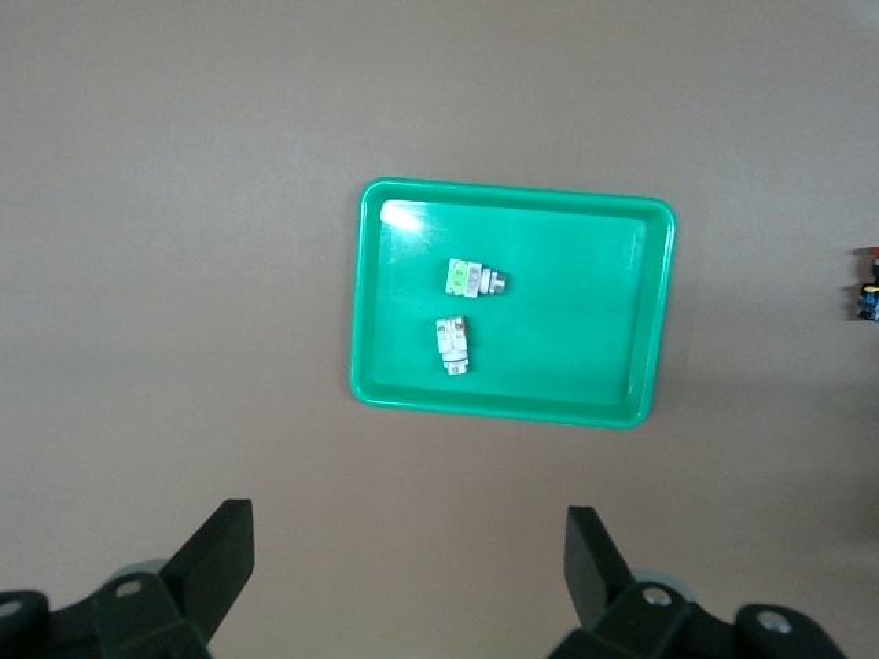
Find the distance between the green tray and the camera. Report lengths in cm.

60.9 cm

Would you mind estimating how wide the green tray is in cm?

33.8 cm

